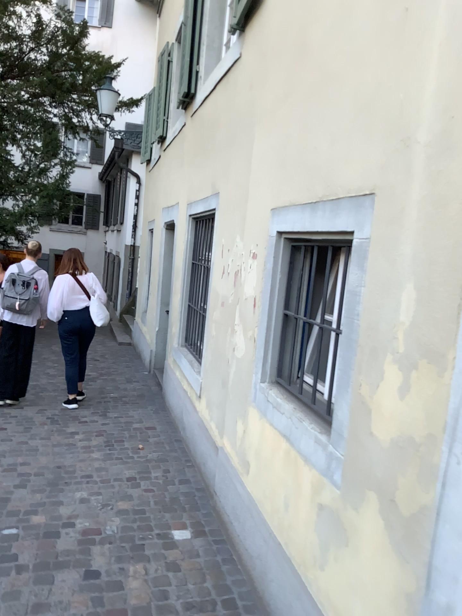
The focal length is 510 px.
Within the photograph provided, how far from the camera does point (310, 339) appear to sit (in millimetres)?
2273

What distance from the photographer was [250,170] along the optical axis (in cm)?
309

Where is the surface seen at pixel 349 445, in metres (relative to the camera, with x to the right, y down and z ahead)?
(0.40, 0.48, 1.71)

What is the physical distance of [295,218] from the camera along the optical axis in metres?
2.37

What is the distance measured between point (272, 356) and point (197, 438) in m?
1.59

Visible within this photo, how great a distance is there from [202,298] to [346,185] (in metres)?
2.79

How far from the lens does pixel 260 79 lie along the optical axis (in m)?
3.03

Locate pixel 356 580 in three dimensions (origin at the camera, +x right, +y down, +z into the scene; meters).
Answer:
(0.39, 0.87, 1.59)

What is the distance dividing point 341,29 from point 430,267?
115 centimetres

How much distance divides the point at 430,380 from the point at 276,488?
1226 millimetres

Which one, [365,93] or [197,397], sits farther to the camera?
[197,397]

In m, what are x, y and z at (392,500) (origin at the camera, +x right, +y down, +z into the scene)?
(0.46, 0.56, 1.44)

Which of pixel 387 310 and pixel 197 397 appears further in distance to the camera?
pixel 197 397

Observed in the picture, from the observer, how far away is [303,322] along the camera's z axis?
244 cm

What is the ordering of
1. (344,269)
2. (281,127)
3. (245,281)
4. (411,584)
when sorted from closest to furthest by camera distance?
(411,584)
(344,269)
(281,127)
(245,281)

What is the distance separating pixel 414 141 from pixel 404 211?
7.7 inches

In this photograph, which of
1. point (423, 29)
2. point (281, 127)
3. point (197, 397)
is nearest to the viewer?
point (423, 29)

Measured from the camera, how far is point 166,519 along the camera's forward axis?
3.07m

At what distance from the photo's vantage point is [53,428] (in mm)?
4602

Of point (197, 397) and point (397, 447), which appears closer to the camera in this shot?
point (397, 447)

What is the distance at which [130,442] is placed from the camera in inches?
171

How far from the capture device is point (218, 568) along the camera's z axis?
103 inches

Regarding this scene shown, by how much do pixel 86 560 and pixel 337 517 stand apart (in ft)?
4.91
